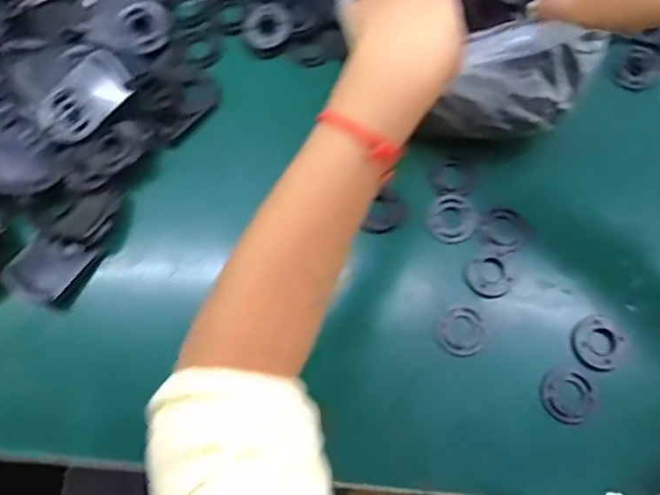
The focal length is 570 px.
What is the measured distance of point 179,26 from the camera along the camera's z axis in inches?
22.89

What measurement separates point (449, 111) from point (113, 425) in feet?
1.27

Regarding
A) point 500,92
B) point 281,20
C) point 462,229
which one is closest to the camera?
point 500,92

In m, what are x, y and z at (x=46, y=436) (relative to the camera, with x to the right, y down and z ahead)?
(-0.225, 0.150, 0.468)

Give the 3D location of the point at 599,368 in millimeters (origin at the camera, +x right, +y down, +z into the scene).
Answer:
(222, 99, 455)

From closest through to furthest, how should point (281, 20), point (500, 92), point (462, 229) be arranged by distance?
point (500, 92)
point (462, 229)
point (281, 20)

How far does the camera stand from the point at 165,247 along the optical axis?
0.55 metres

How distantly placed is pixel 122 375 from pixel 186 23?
35.1 centimetres

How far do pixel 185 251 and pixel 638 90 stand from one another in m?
0.47

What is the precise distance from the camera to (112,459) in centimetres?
46.8

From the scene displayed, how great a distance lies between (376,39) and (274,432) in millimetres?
216

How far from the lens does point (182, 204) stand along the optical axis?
1.832 ft

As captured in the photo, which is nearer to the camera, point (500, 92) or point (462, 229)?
point (500, 92)

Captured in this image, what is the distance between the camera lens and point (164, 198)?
1.797 feet

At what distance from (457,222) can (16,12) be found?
1.524ft

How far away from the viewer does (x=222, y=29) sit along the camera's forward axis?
0.58m

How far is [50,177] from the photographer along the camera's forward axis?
0.51 meters

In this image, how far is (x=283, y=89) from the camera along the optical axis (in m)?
0.59

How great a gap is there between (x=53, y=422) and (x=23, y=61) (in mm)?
331

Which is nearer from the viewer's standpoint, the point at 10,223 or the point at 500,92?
the point at 500,92

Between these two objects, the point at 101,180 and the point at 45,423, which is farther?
the point at 101,180

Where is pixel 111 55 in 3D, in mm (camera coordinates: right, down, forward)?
(-195, -172, 523)

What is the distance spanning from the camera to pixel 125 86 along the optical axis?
51.9 cm
